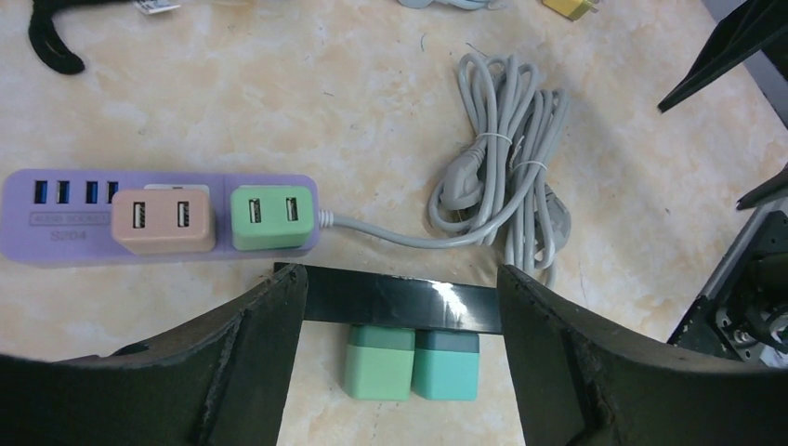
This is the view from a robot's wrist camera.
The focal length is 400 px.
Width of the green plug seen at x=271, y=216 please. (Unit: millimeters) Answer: 40 mm.
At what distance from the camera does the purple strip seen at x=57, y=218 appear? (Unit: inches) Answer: 8.1 in.
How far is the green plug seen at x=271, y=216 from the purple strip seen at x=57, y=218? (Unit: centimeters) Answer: 11.4 cm.
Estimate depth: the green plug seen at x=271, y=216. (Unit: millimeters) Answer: 199 mm.
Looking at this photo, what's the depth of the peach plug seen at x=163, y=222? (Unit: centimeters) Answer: 18.3 cm.
